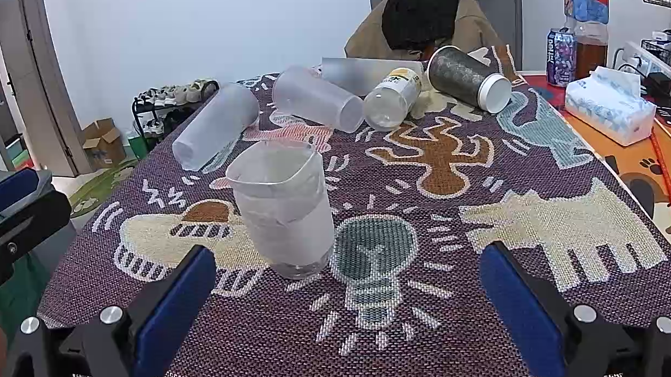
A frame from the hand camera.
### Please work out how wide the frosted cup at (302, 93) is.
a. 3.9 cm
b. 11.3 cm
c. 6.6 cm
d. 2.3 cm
c

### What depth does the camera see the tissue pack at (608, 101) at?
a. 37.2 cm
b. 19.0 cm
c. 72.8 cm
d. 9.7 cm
a

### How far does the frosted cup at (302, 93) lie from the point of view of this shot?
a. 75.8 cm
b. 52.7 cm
b

